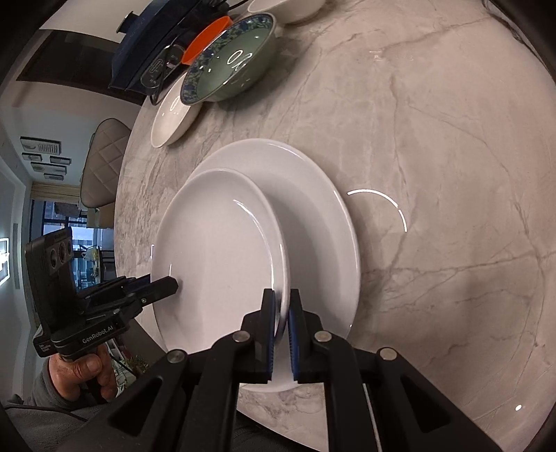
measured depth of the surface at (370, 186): 5.2 inches
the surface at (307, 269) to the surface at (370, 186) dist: 2.8 inches
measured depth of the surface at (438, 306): 4.1 inches
